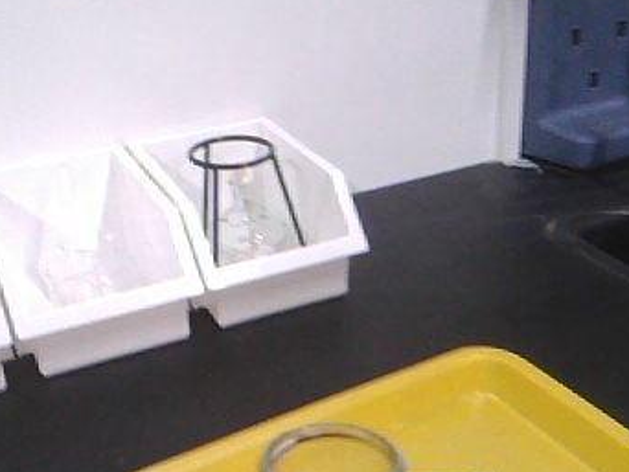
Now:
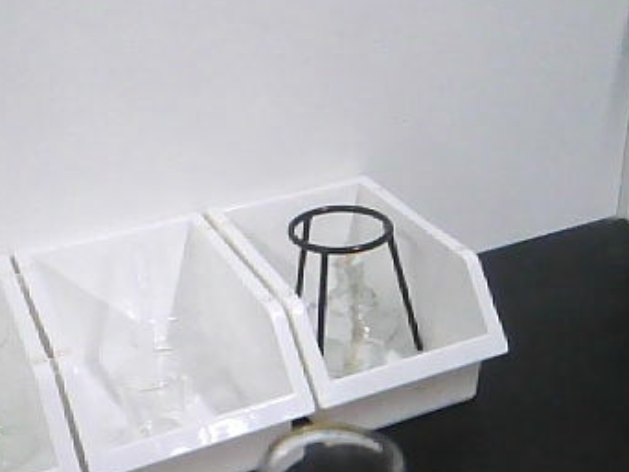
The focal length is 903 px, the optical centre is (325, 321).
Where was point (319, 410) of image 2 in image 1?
[207, 292]
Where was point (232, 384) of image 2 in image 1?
[146, 284]
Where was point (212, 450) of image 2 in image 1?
[122, 321]
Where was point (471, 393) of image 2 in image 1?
[343, 290]
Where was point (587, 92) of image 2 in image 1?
[460, 49]
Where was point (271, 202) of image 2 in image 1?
[182, 137]
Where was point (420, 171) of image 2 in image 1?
[314, 115]
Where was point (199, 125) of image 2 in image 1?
[118, 70]
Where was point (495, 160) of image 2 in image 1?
[382, 107]
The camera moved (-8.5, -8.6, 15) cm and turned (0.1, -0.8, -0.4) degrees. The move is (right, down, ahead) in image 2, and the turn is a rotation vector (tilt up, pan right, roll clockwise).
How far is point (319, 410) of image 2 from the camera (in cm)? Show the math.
In image 1: (207, 292)
Lens distortion: small
With the camera's turn undone = (207, 292) rotated by (-0.1, 0.8, 0.4) degrees = (220, 293)
Parallax in y = 293 − 410 = -117 px
Pixels from centre = 293 − 321 = -28 px
Depth = (focal length × move down − pixels from centre × move ahead) / parallax = (903 × (-8.6) − (-28) × 15) / (-117) = (-7765.8 − (-420)) / (-117) = -7345.8 / (-117) = 62.8 cm
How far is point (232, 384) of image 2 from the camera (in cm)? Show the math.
In image 1: (146, 284)
Lens distortion: small
With the camera's turn undone = (146, 284) rotated by (-0.1, 0.8, 0.4) degrees = (159, 284)
Parallax in y = 284 − 384 = -100 px
Pixels from centre = 284 − 321 = -37 px
Depth = (focal length × move down − pixels from centre × move ahead) / parallax = (903 × (-8.6) − (-37) × 15) / (-100) = (-7765.8 − (-555)) / (-100) = -7210.8 / (-100) = 72.1 cm
